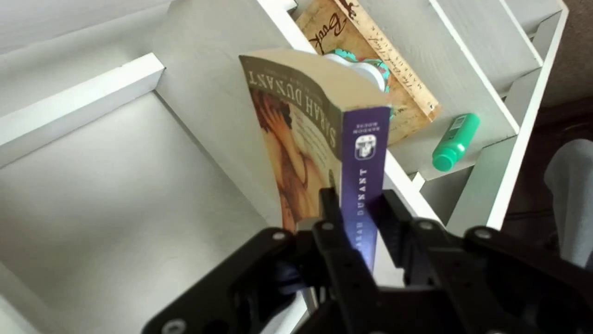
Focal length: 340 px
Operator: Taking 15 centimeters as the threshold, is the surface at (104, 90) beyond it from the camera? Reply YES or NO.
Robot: YES
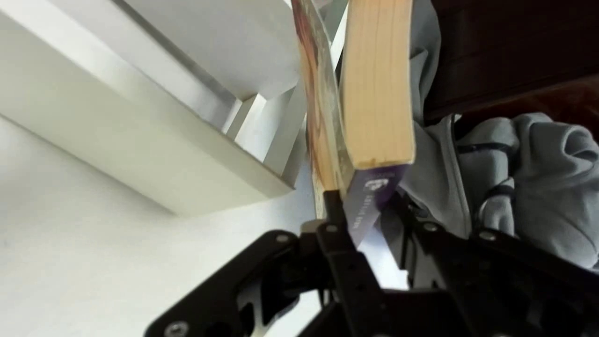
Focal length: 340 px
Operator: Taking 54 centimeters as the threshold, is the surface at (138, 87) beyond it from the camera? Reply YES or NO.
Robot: NO
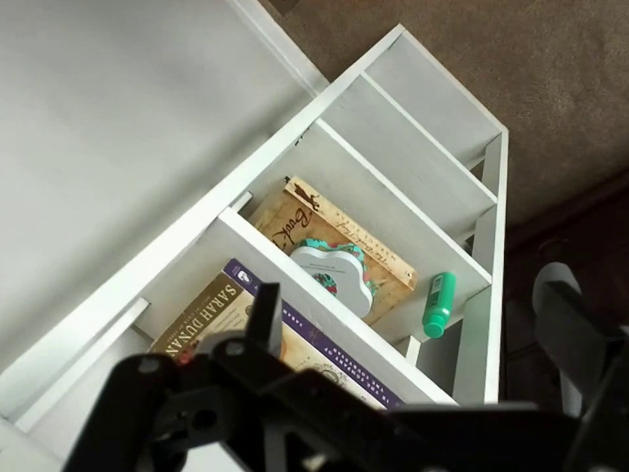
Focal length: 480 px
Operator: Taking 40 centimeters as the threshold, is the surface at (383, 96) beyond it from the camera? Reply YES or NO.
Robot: YES
